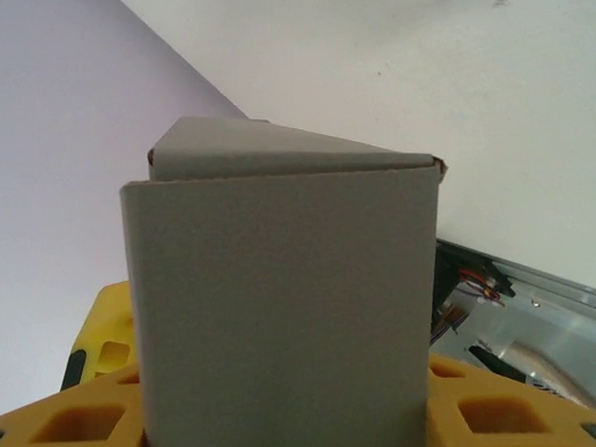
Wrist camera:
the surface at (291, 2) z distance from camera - 0.298 m.
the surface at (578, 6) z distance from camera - 0.155 m.
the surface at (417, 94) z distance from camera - 0.285 m.
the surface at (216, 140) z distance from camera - 0.065 m.
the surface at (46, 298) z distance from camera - 0.689 m.
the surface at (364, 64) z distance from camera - 0.300 m.
